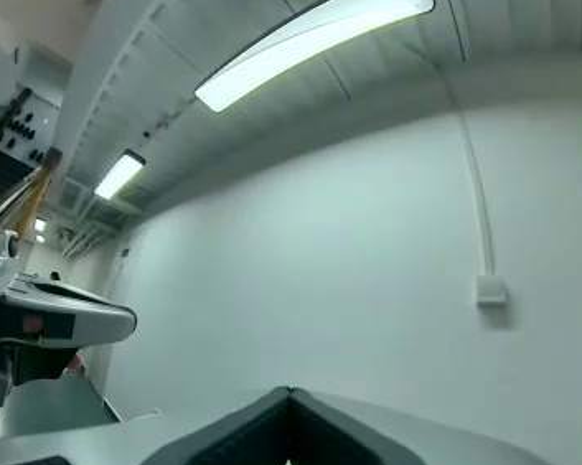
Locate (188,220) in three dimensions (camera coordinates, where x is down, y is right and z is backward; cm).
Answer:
(-11.4, -82.5, -194.6)

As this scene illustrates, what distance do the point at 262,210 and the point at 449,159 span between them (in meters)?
0.93

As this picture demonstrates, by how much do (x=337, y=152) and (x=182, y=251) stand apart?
1.31 metres

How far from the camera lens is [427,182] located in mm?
863

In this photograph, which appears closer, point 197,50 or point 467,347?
point 467,347

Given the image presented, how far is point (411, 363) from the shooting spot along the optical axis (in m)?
0.63

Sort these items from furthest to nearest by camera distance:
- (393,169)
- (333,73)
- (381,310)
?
(333,73) → (393,169) → (381,310)

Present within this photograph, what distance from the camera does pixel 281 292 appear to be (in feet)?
3.44

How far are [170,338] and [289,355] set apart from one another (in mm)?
983

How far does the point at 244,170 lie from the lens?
170.5 cm

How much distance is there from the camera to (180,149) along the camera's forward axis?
2.22m

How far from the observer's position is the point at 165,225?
2247mm

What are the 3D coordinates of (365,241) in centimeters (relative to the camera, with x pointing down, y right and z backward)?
(3.0, 27.8, -91.5)

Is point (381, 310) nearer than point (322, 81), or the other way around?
point (381, 310)

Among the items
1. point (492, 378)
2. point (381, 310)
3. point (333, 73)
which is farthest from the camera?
point (333, 73)

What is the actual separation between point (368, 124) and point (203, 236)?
4.039ft

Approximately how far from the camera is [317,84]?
59.02 inches

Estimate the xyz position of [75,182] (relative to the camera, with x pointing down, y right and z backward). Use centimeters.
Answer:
(-72.7, -268.9, -256.9)

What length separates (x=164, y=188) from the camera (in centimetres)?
286.5

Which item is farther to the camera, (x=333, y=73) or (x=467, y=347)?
(x=333, y=73)

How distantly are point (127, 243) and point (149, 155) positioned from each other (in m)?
1.26

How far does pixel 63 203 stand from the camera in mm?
3107

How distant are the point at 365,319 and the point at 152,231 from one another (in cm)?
239.8
